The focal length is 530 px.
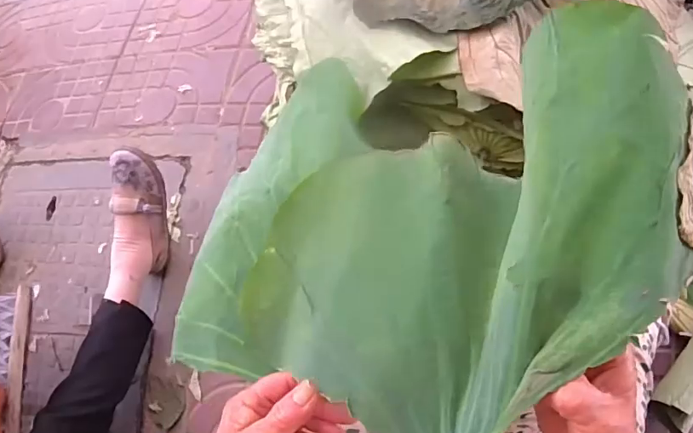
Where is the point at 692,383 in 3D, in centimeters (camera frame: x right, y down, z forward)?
(56.8, 25.7, 69.3)

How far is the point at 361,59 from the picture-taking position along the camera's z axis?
559 mm

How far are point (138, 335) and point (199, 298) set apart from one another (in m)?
0.417

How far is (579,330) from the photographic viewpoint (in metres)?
0.249

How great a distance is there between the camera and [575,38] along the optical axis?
28.7 cm

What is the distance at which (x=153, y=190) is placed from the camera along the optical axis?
2.724 ft

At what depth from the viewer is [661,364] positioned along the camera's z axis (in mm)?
734

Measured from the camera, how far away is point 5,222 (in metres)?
0.995

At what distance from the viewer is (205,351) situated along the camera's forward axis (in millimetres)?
413

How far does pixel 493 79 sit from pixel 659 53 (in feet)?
0.852

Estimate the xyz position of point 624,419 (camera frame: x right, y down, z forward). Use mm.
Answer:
(157, 111, 251)

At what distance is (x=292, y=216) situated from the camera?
0.449m

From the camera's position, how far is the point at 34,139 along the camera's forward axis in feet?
3.550

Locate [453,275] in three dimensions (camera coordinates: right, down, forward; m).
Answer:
(0.077, 0.042, 0.373)
